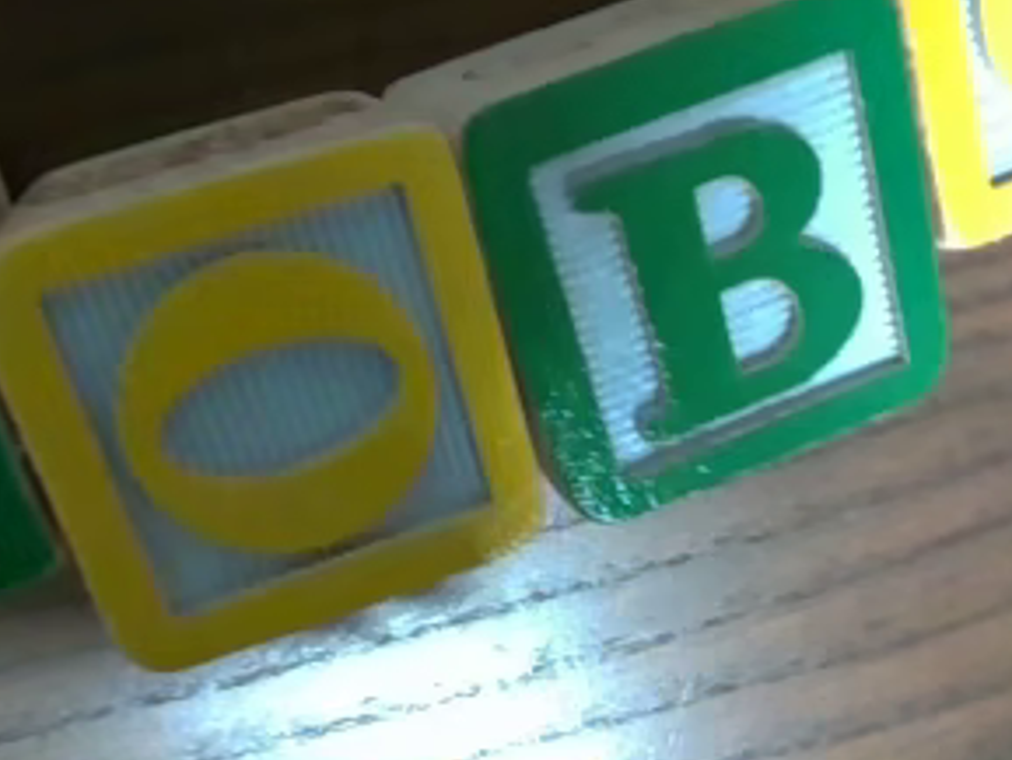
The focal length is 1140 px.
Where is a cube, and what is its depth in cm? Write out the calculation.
Pixel: (688, 131)
Opposite edges: (503, 305), (918, 145)
Apparent size = √((918 - 503)² + (305 - 145)²) = 445 px
Real size ≈ 3.0 cm
Distance from the camera = focal length × real size / apparent size = 1140 × 3.0 / 445 = 7.7 cm
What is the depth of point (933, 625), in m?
0.131
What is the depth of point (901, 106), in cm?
7.4
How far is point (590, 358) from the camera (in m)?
0.074
